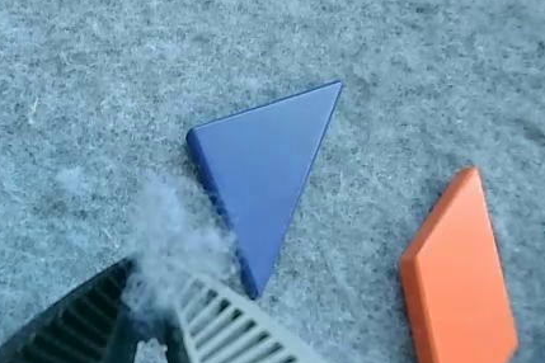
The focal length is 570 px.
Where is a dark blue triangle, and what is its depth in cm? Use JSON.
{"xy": [268, 164], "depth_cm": 14.6}
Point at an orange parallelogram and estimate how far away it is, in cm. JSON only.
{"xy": [460, 306], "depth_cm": 14.4}
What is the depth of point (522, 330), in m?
0.154
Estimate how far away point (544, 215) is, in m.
0.162
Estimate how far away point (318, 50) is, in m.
0.165
